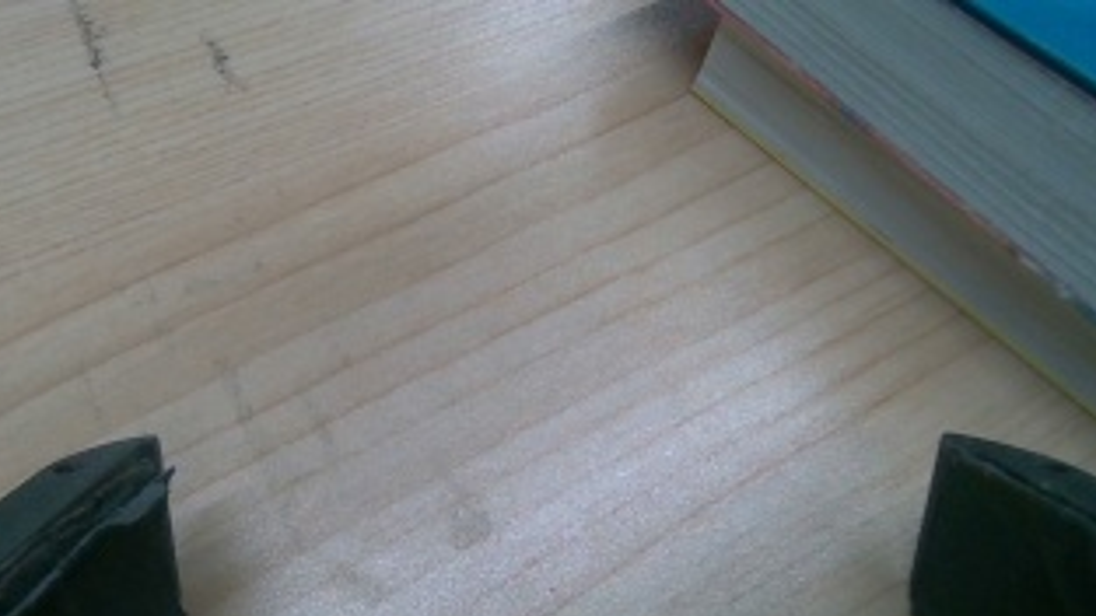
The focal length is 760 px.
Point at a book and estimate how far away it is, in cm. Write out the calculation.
Location: (1017, 190)
Endpoints: (932, 279), (1083, 91)
Span in pixels = √((1083 − 932)² + (279 − 91)²) = 241 px
Physical span ≈ 3.3 cm
Depth = focal length × physical span / span in pixels = 760 × 3.3 / 241 = 10.4 cm
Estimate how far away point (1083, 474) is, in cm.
7.3
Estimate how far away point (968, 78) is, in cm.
9.6
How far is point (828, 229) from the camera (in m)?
0.12
